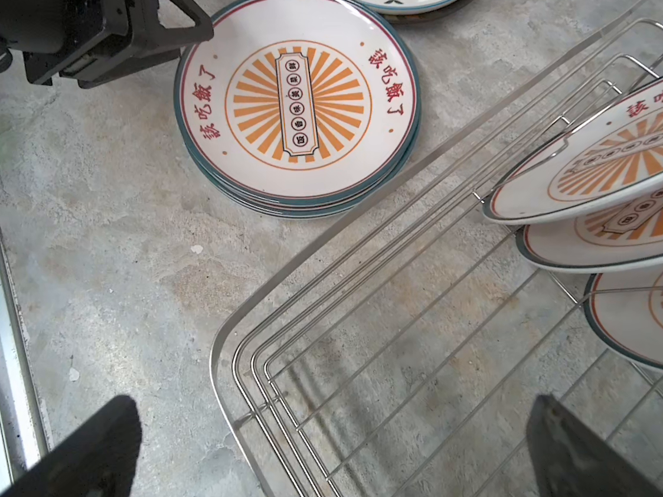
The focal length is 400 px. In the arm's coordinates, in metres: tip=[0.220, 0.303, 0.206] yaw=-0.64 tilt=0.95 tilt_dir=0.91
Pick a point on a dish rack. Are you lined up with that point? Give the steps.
Dish rack: at (384, 363)
Where the gripper would land, going straight down: (309, 418)
Offset right in the picture ≈ 0.052 m
Offset up in the picture ≈ 0.030 m
Picture right, in the arm's axes = (cos(yaw), sin(yaw)) = (cos(-0.64), sin(-0.64)) = (0.802, -0.597)
Picture up, in the arm's axes = (-sin(yaw), cos(yaw)) = (0.597, 0.802)
Move = offset right × picture right + offset up × picture up = 0.052 × (0.802, -0.597) + 0.030 × (0.597, 0.802) = (0.060, -0.007) m
Target = tip + move = (0.220, 0.303) + (0.060, -0.007) = (0.280, 0.296) m
Length of the move = √(0.060² + (-0.007)²) = 0.060 m
Lined up (within 0.02 m)? 0.060 ≥ 0.02, so no
